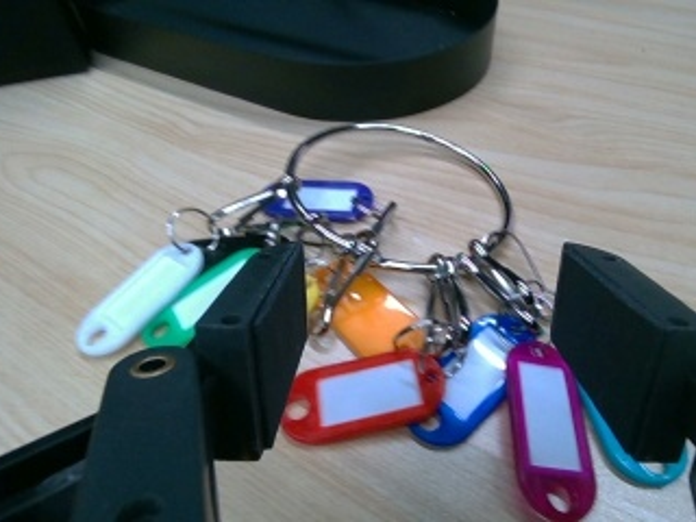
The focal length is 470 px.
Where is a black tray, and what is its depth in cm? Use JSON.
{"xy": [405, 70], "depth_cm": 21.8}
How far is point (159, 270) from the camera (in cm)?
16.1
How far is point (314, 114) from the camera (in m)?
0.235
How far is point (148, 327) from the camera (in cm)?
15.0
